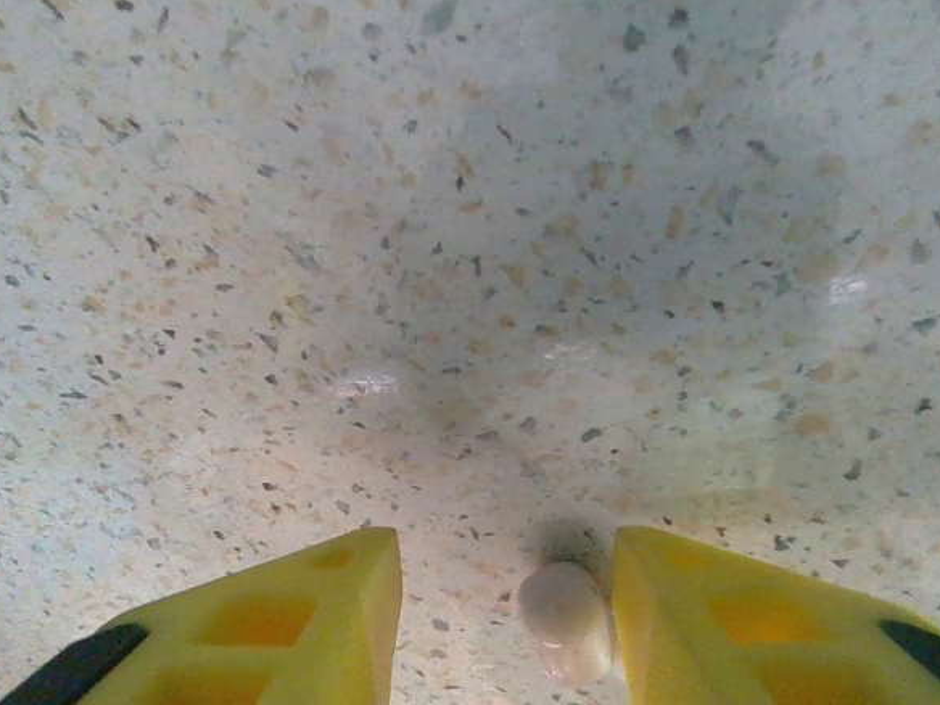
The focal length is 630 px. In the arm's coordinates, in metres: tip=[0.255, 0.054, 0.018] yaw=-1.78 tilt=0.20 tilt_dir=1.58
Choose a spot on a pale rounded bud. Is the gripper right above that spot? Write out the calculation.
Pale rounded bud: at (565, 622)
Where the gripper would land: (518, 506)
Error right in the picture ≈ 0.009 m
Error up in the picture ≈ -0.013 m
Picture right, in the arm's axes = (cos(yaw), sin(yaw)) = (cos(-1.78), sin(-1.78)) = (-0.208, -0.978)
Picture up, in the arm's axes = (-sin(yaw), cos(yaw)) = (0.978, -0.208)
Move = error right × picture right + error up × picture up = 0.009 × (-0.208, -0.978) + (-0.013) × (0.978, -0.208) = (-0.015, -0.006) m
New position = tip + move = (0.255, 0.054) + (-0.015, -0.006) = (0.240, 0.048) m
Distance to move = √((-0.015)² + (-0.006)²) = 0.016 m
Lined up (within 0.02 m)? 0.016 < 0.02, so yes
